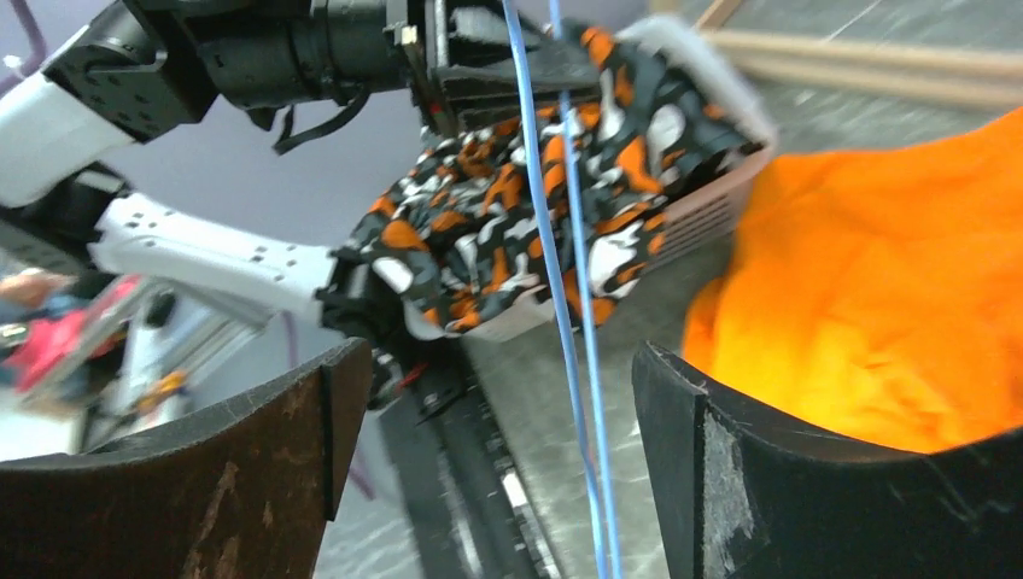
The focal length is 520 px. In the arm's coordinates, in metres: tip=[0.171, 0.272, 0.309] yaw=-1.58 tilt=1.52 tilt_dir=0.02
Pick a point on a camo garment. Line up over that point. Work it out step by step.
Camo garment: pixel (445, 235)
Going straight down, the gripper lands at: (728, 542)
Error right in the picture ≈ -0.159 m
Error up in the picture ≈ 0.240 m
Picture right, in the arm's axes = (cos(yaw), sin(yaw)) = (cos(-1.58), sin(-1.58)) = (-0.009, -1.000)
Picture up, in the arm's axes = (-sin(yaw), cos(yaw)) = (1.000, -0.009)
Move = error right * picture right + error up * picture up = -0.159 * (-0.009, -1.000) + 0.240 * (1.000, -0.009) = (0.241, 0.157) m
New position = tip + move = (0.171, 0.272) + (0.241, 0.157) = (0.412, 0.429) m
Distance to move = sqrt(0.241^2 + 0.157^2) = 0.288 m
Already lined up (within 0.02 m)? 0.288 >= 0.02, so no
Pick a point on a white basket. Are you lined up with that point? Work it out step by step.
White basket: pixel (701, 216)
Going straight down, the gripper lands at: (728, 542)
Error right in the picture ≈ 0.044 m (measured in the arm's xy plane; from this camera angle, the point appears left of the landing spot)
Error up in the picture ≈ 0.232 m
Picture right, in the arm's axes = (cos(yaw), sin(yaw)) = (cos(-1.58), sin(-1.58)) = (-0.009, -1.000)
Picture up, in the arm's axes = (-sin(yaw), cos(yaw)) = (1.000, -0.009)
Move = error right * picture right + error up * picture up = 0.044 * (-0.009, -1.000) + 0.232 * (1.000, -0.009) = (0.232, -0.046) m
New position = tip + move = (0.171, 0.272) + (0.232, -0.046) = (0.403, 0.226) m
Distance to move = sqrt(0.232^2 + (-0.046)^2) = 0.237 m
Lined up (within 0.02 m)? 0.237 >= 0.02, so no
